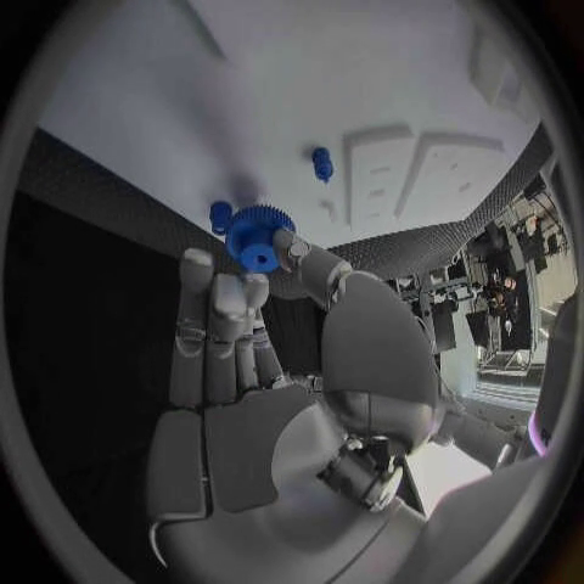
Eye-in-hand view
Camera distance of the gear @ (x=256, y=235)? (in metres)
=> 0.115
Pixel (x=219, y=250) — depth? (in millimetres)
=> 231
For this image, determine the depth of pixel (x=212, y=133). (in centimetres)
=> 7.9
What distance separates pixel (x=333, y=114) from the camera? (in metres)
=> 0.077
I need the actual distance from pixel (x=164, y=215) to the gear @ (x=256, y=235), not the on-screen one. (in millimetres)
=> 116
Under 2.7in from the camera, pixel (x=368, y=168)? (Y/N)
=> N.
